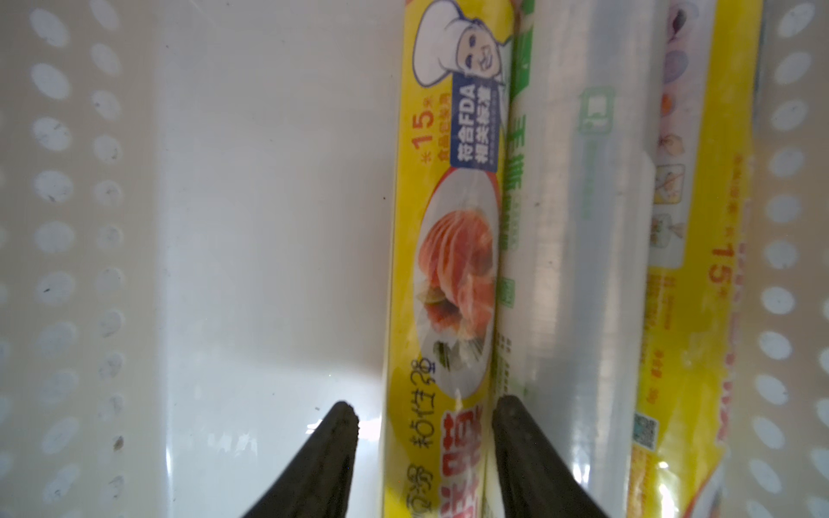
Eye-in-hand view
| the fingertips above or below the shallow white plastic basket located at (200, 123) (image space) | Below |
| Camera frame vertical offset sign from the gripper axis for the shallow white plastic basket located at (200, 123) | Up |
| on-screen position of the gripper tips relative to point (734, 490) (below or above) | Above |
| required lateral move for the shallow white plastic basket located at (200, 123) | Left |
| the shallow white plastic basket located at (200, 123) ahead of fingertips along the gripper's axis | 0.068 m |
